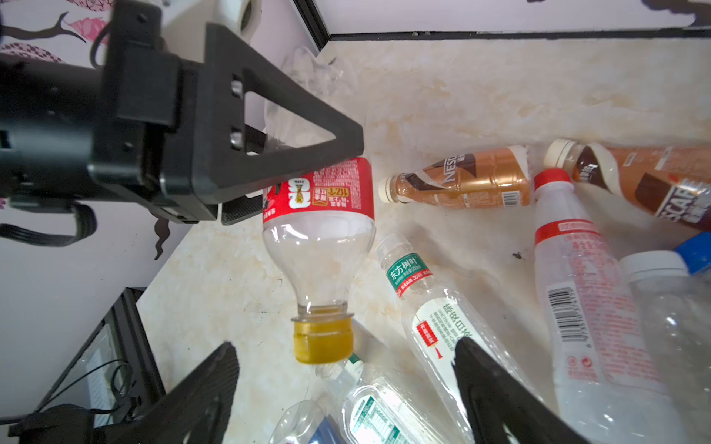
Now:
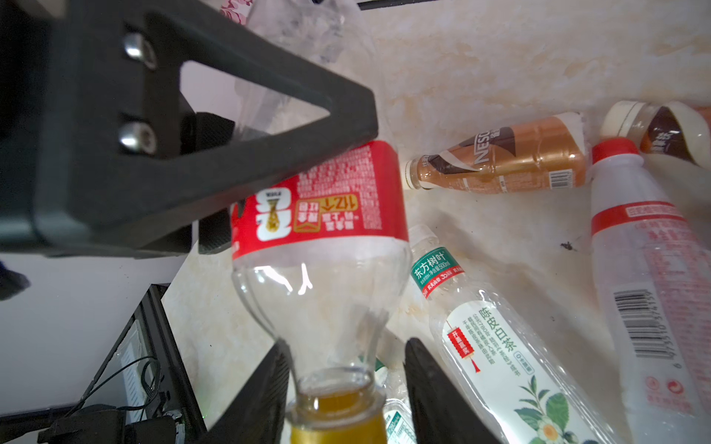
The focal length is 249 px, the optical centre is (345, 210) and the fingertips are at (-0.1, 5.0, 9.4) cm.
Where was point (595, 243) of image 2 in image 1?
[537, 252]
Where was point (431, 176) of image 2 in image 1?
[408, 191]
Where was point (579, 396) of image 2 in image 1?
[519, 374]
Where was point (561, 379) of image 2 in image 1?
[506, 361]
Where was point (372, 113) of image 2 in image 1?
[362, 136]
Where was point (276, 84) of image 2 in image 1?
[306, 115]
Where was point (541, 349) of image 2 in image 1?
[491, 337]
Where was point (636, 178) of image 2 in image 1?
[568, 201]
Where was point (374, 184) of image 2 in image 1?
[358, 183]
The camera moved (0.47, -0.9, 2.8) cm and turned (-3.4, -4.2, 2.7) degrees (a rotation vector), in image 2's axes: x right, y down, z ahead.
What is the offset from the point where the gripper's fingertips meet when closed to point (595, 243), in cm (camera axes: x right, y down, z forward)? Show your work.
In image 1: (537, 252)
Lens distortion: small
With the camera's turn undone = (537, 252) rotated by (3.4, 4.2, -2.7) degrees = (568, 229)
Disparity in x = 568 - 595 = -27 px
Pixels from centre = 568 - 345 = 223 px
Depth = (focal length × move right - pixels from centre × move ahead) / disparity = (249 × 0.47 - 223 × 2.8) / (-27) = (117.03 - 624.4) / (-27) = -507.37 / (-27) = 18.8 cm
Right of the camera ≈ 19.0 cm
Down from the camera ≈ 2.3 cm
Offset = (right, down, depth) - fingertips = (19.0, 2.3, 18.8) - (-0.1, 5.0, 9.4) = (19.1, -2.7, 9.4) cm
If I closed now, would that point be between the fingertips? no
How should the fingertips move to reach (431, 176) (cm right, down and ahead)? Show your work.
In image 1: (408, 191)
Lens distortion: small
With the camera's turn undone = (408, 191) rotated by (3.4, 4.2, -2.7) degrees = (427, 172)
Disparity in x = 427 - 431 = -4 px, too small to triangulate
Estimated depth ≈ 26.6 cm
Right of the camera ≈ 9.2 cm
Down from the camera ≈ -3.4 cm
Offset = (right, down, depth) - fingertips = (9.2, -3.4, 26.6) - (-0.1, 5.0, 9.4) = (9.3, -8.4, 17.2) cm
If I closed now, would that point be between the fingertips? no
